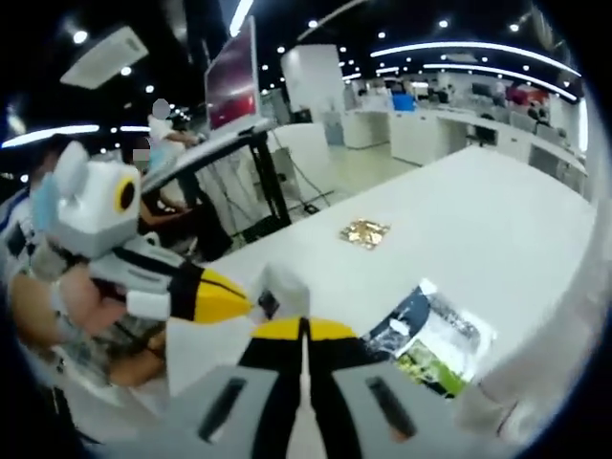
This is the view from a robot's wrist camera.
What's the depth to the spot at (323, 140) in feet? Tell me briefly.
Roughly 6.1 ft from the viewpoint.
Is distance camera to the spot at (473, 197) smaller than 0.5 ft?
No.
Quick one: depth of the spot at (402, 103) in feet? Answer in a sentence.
It's 6.9 ft away.
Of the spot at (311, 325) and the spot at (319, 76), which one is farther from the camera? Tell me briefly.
the spot at (319, 76)
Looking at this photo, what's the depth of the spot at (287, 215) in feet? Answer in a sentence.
I'd say 2.1 ft.
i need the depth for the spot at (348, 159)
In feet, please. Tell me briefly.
Depth: 9.7 ft.
